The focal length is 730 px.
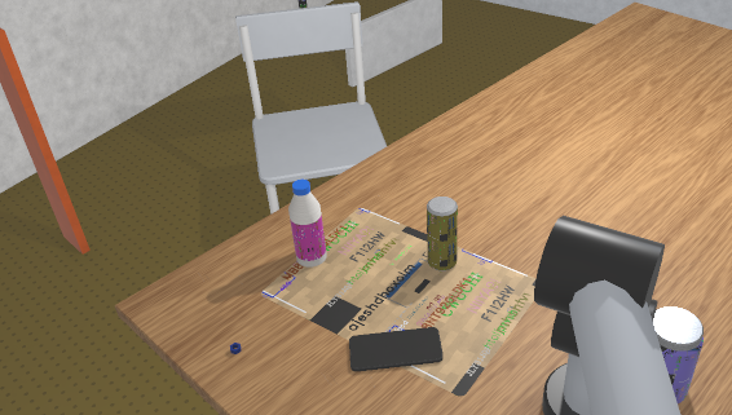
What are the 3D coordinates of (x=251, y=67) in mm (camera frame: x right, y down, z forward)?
(-395, -486, 2574)

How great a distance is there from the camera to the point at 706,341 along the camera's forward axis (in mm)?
1130

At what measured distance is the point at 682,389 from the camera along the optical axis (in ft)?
3.341

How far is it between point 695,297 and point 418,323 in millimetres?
476

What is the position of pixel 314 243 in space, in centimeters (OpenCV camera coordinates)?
(-8.9, 6.4, 130.9)

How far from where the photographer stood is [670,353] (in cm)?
97.4

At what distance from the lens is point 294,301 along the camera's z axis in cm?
127.2

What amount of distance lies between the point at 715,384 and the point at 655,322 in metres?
0.177

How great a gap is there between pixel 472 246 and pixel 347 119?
4.576 feet

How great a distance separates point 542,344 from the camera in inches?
45.42

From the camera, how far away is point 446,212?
4.011 ft

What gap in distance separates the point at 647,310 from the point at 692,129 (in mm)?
1054

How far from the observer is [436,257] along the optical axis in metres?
1.284

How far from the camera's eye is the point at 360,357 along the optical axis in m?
1.153

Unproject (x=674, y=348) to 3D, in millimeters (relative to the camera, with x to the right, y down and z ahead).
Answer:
(420, 193, 968)

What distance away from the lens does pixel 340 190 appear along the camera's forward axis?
4.973 feet
